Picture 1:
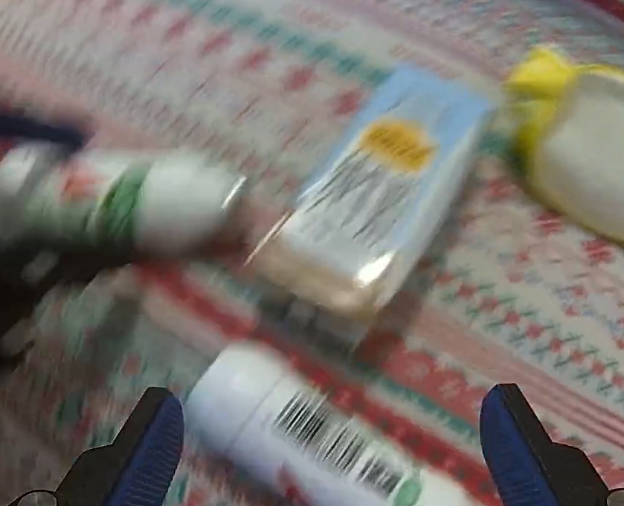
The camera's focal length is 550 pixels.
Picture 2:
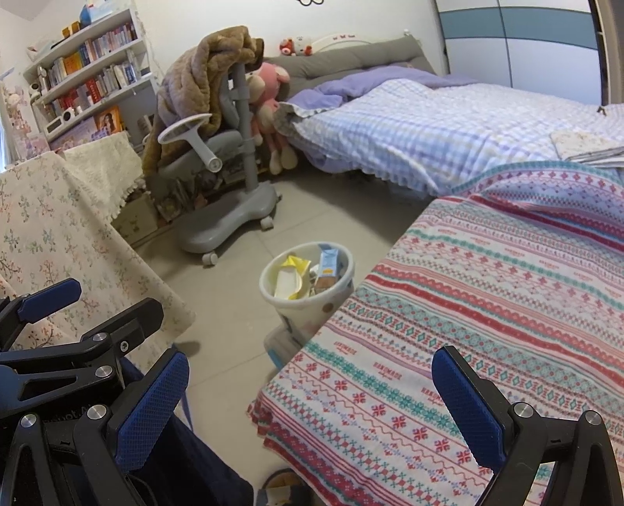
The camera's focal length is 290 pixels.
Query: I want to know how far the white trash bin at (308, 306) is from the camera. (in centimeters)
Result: 47.6 centimeters.
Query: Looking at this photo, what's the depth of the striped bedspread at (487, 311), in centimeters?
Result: 34.3 centimeters.
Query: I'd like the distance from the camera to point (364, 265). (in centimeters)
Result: 99.6 centimeters.
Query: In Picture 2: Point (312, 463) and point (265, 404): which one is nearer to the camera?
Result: Point (312, 463).
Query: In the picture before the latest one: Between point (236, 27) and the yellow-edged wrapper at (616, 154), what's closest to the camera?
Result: The yellow-edged wrapper at (616, 154).
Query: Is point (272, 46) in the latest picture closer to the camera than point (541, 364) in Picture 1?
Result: No.
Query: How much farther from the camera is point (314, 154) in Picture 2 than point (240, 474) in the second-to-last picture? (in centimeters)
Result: 126.5 centimeters.
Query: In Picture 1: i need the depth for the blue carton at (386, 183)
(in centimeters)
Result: 20.1 centimeters.
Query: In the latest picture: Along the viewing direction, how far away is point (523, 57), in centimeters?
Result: 145.5 centimeters.
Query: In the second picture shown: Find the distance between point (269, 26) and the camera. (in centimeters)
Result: 146.8 centimeters.
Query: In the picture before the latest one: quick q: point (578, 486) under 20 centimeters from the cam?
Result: Yes.
